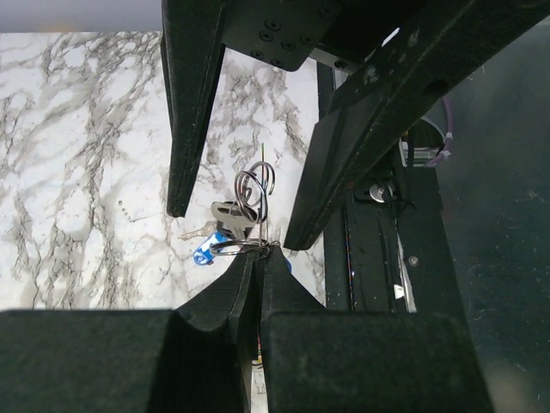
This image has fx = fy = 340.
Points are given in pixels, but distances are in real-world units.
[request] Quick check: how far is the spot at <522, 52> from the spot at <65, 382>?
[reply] I'd say 0.752 m.
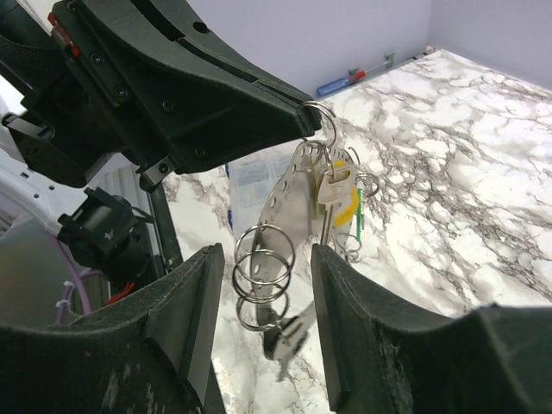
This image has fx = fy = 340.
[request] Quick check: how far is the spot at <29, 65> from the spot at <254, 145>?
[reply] I'd say 0.143 m.
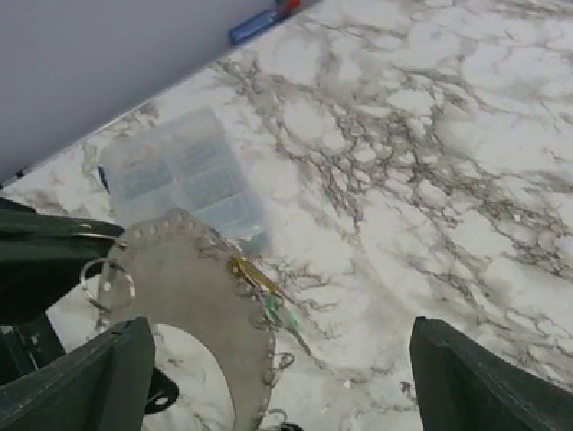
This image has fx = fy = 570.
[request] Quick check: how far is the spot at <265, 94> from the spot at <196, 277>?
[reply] I'd say 0.518 m.
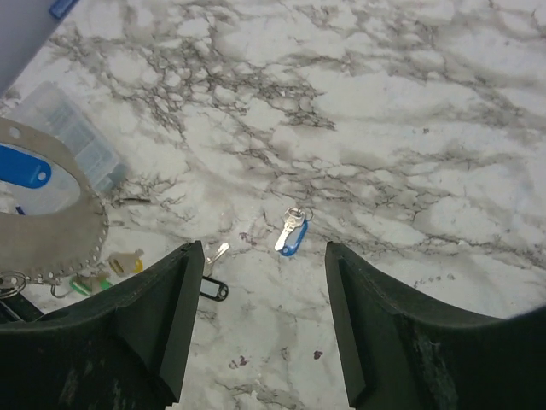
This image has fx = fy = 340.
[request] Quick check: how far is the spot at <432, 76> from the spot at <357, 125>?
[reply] I'd say 0.110 m.
